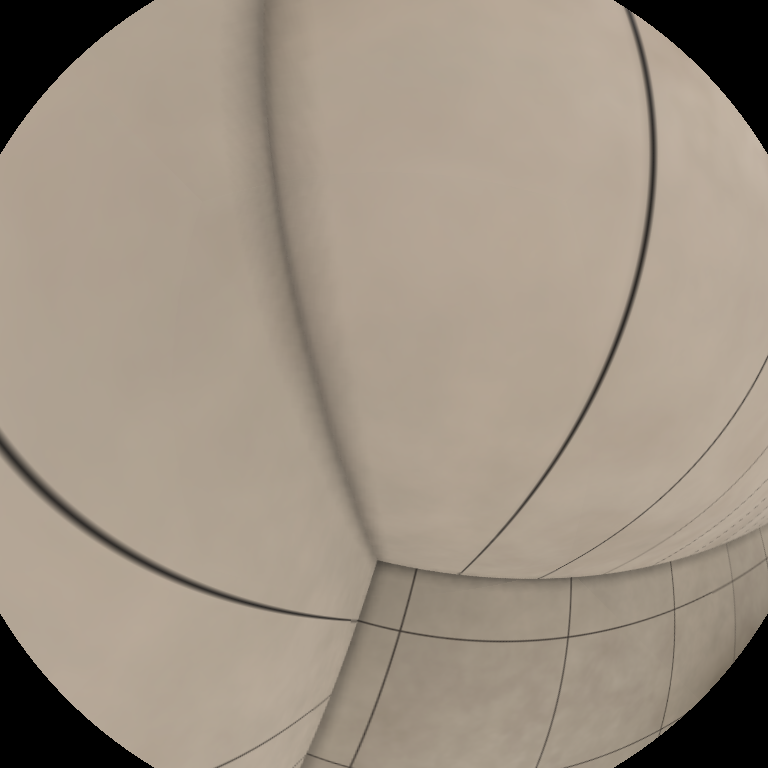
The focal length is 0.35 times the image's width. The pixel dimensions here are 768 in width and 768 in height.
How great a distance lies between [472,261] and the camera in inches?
5.71

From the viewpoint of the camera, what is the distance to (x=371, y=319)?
0.190 meters

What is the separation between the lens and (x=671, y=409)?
15.1cm

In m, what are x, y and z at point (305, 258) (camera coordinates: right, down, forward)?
(-0.055, -0.089, 0.171)

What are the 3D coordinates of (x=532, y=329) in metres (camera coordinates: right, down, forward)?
(0.100, -0.037, 0.160)

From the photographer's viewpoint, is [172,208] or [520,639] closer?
[172,208]

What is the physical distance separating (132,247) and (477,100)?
18.0 cm

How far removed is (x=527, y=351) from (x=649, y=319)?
0.339 ft

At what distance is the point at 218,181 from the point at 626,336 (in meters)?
0.275

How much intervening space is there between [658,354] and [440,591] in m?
0.764

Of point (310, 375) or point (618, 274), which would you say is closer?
point (618, 274)

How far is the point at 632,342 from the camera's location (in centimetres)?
13.6

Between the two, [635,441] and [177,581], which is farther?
[635,441]

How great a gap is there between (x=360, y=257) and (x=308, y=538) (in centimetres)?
27.6

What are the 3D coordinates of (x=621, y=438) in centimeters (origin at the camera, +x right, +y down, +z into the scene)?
(23.5, 5.4, 19.0)

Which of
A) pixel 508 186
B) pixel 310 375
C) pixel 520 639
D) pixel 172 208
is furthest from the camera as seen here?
pixel 520 639

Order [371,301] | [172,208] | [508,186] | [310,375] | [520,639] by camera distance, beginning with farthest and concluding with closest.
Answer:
[520,639] > [310,375] > [371,301] > [508,186] > [172,208]

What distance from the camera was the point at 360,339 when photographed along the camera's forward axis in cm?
20.4

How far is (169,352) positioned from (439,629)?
825 millimetres

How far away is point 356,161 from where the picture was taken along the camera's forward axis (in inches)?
4.75

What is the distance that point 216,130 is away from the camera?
7.7 centimetres

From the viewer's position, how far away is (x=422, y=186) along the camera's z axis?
123mm

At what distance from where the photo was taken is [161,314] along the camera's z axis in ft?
0.291
